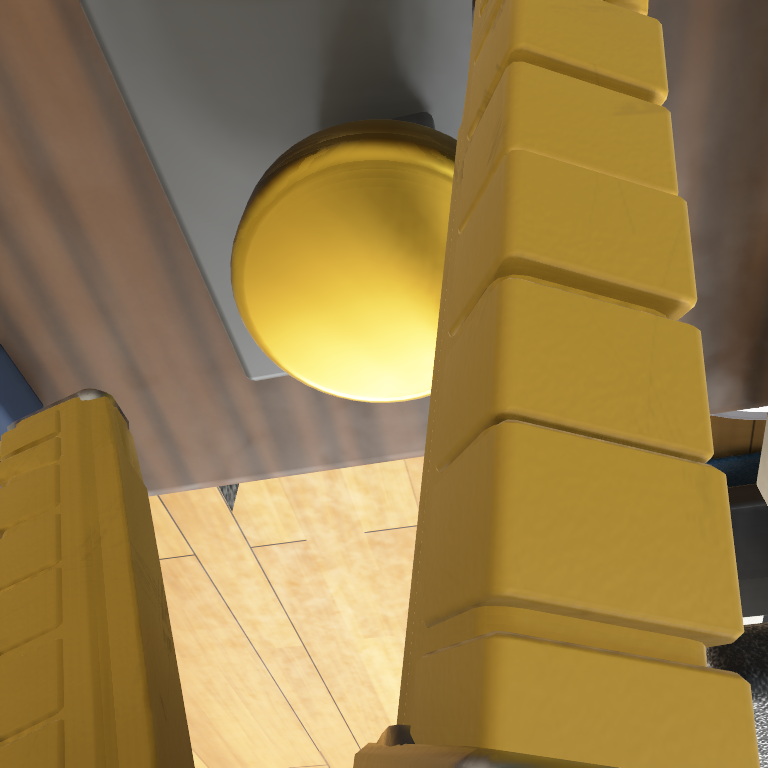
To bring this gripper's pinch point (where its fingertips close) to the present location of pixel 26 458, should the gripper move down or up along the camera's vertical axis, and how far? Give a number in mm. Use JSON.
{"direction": "down", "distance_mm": 20}

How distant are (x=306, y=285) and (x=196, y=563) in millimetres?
1546

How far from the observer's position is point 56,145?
23.3 centimetres

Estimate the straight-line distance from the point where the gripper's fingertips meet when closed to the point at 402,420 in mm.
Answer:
168

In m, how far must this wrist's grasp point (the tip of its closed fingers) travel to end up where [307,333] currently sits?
0.036

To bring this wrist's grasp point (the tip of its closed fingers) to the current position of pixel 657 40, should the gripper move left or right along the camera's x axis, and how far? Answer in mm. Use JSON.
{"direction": "right", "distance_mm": 26}

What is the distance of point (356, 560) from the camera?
157.1 cm

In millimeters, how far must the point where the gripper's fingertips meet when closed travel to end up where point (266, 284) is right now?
39

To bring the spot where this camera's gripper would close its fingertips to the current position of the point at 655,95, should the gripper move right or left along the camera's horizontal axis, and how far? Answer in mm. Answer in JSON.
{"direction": "right", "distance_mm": 25}

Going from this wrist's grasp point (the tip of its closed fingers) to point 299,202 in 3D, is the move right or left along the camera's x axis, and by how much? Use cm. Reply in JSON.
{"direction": "left", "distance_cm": 2.0}

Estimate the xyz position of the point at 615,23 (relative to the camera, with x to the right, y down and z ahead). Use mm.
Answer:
(24, -37, 72)

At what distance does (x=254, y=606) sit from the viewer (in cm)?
169.2

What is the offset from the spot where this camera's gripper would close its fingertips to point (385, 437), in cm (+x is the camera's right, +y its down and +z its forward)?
(-0.2, 3.0, 17.4)

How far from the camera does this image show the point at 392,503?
57.02 inches

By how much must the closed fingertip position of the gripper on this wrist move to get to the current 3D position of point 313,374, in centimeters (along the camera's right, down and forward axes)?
(-2.0, 0.4, 3.7)

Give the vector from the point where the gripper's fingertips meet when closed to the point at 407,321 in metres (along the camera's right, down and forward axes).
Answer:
(0.003, -0.009, 0.026)

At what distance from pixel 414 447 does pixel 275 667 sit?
5.708 feet

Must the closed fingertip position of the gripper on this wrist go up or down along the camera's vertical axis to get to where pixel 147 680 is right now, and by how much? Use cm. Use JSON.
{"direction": "down", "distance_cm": 4.4}

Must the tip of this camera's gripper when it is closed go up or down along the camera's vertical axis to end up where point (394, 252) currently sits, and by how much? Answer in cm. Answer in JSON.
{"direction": "up", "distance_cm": 2.3}
